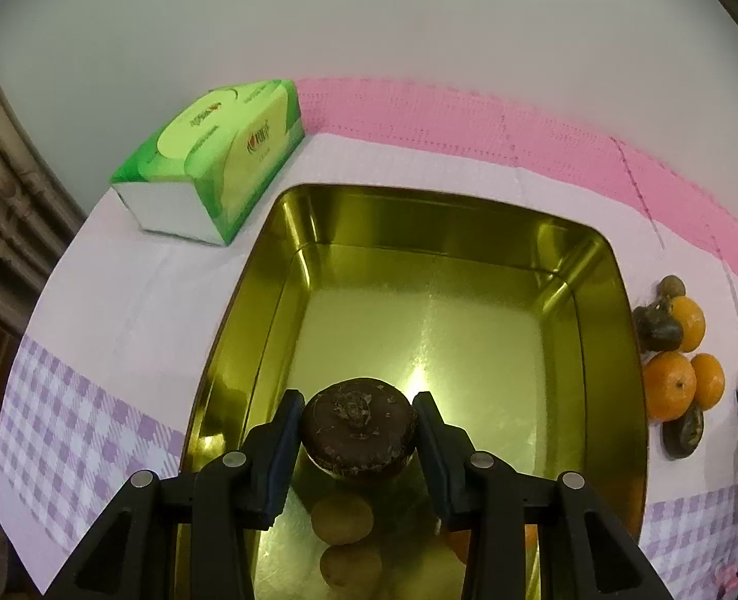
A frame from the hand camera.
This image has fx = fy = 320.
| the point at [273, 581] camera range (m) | 0.099 |
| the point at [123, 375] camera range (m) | 0.148 |
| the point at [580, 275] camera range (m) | 0.159 |
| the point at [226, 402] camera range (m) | 0.115 |
